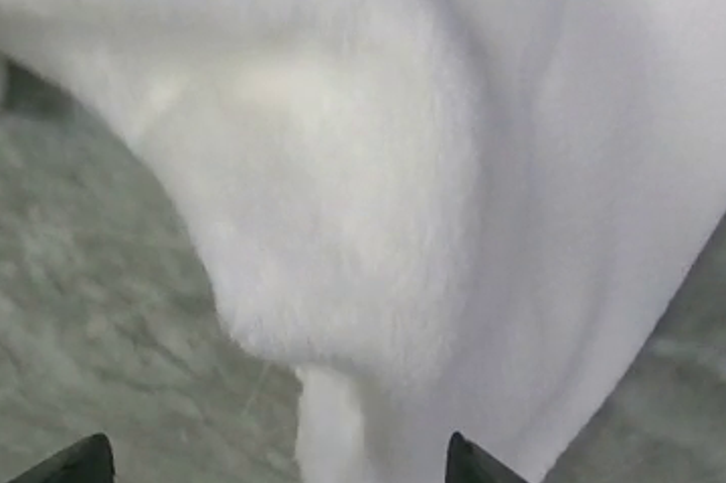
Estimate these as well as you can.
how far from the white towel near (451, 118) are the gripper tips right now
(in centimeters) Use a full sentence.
From the fingertips, the distance to the white towel near (451, 118) comes to 8.2 centimeters.
